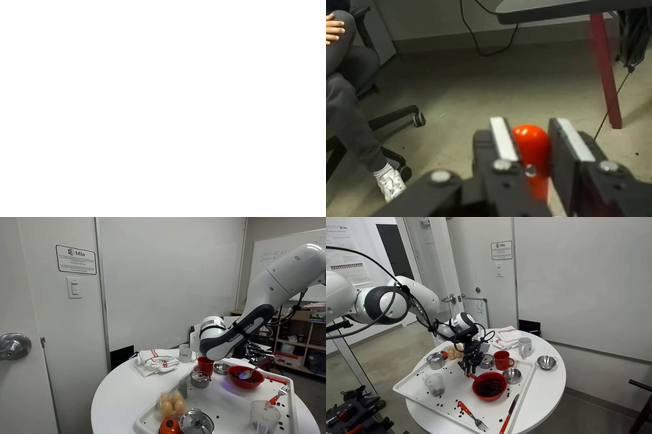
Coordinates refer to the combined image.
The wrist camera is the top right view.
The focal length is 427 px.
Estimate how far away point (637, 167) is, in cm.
147.1
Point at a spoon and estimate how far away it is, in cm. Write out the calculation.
Pixel: (533, 148)
Opposite edges: (526, 124), (548, 186)
Size in pixels = sqrt((548 - 526)^2 + (186 - 124)^2) = 66 px
Physical size ≈ 2.6 cm
Distance = focal length * physical size / size in pixels = 427 * 2.6 / 66 = 16.8 cm
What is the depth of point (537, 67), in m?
2.340
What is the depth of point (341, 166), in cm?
211.2
